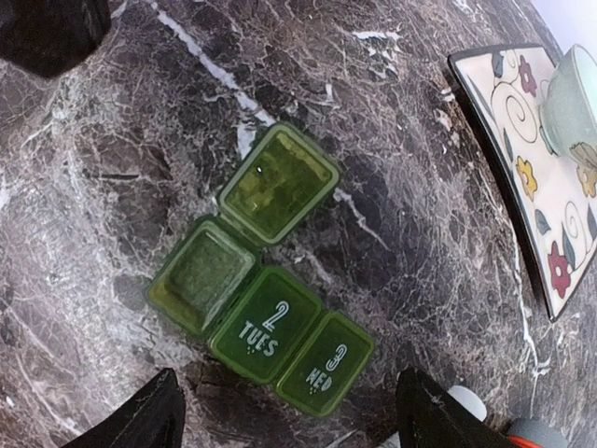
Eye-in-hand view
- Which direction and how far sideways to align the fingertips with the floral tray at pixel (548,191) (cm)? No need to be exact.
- 21 cm right
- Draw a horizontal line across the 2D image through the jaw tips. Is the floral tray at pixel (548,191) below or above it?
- above
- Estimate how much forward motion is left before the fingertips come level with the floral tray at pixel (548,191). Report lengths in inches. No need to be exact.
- 5 in
